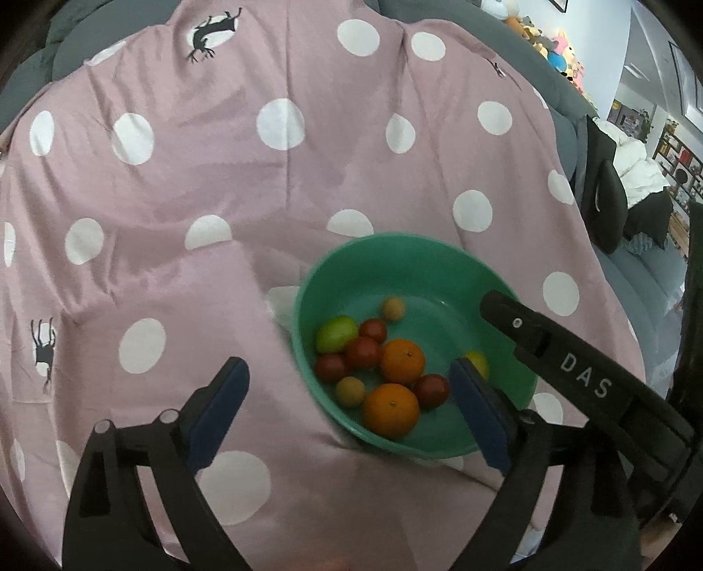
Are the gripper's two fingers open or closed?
Open
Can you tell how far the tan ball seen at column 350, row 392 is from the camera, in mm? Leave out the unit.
206
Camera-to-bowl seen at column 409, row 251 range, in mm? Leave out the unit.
272
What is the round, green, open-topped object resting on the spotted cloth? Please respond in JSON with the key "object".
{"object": "bowl"}
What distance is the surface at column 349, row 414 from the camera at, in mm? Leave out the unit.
204
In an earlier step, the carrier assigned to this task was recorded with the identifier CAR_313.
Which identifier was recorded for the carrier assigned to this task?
CAR_313
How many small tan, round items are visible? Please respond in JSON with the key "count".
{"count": 2}
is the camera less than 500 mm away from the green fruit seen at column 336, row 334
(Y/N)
Y
